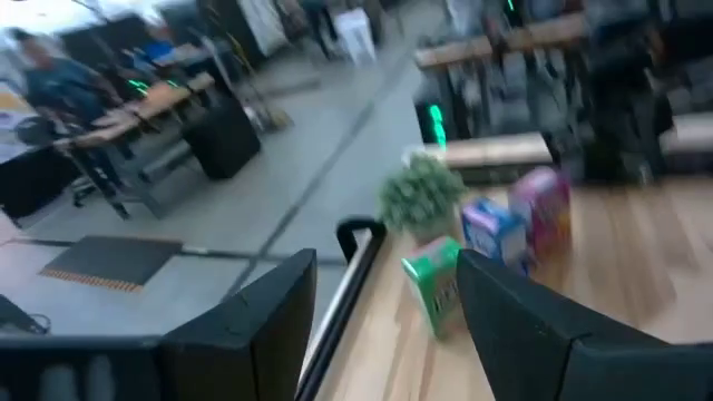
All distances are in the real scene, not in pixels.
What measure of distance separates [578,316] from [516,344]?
0.014 meters

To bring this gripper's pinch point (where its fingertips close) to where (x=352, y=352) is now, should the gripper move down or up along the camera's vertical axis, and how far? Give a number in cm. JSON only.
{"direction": "down", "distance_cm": 19.0}

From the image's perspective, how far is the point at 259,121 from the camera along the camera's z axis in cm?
417.1

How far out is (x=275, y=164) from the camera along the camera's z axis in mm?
3349

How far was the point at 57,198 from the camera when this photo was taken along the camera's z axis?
3.786 metres

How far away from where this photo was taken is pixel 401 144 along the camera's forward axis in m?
2.874

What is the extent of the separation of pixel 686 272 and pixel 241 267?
6.891 feet

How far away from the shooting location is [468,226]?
48.6 centimetres

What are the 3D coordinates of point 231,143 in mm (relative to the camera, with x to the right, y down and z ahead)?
(-1240, -586, 3493)

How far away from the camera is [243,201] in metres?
2.920

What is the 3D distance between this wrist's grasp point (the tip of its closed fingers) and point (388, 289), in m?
0.487

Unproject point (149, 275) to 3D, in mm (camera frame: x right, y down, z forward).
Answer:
(-1399, 483, 2395)

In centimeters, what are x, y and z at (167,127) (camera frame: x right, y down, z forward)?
(-192.9, -76.7, 361.5)

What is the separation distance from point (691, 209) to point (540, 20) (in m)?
1.268

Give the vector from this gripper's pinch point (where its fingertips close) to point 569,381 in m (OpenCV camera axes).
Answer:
(0.025, 0.010, -0.051)

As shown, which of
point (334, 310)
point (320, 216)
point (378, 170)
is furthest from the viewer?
point (378, 170)

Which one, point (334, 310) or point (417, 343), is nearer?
point (417, 343)

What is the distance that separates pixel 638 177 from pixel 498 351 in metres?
0.671

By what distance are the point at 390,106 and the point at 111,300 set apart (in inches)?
111.53

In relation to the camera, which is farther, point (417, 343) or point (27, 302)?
point (27, 302)

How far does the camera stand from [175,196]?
3408 millimetres

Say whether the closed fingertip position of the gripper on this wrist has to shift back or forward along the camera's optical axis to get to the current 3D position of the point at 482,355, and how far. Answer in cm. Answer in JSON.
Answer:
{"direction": "back", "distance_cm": 2.0}

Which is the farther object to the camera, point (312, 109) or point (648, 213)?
point (312, 109)

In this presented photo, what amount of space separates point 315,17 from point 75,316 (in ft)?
16.114

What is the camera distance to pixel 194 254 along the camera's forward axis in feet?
8.144

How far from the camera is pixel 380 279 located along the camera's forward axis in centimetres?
60.2

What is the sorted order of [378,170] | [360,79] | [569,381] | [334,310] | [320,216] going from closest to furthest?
[569,381]
[334,310]
[320,216]
[378,170]
[360,79]
